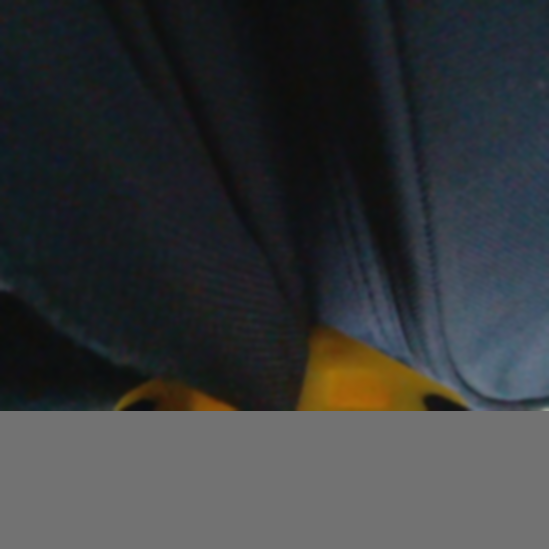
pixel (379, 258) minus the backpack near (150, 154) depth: 0.033 m.
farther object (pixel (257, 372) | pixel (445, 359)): Pixel (445, 359).
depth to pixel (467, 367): 0.117 m.
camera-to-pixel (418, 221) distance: 0.089 m.
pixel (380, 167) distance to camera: 0.085 m.
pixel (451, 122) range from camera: 0.084 m.
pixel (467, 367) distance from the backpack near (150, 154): 0.106 m.
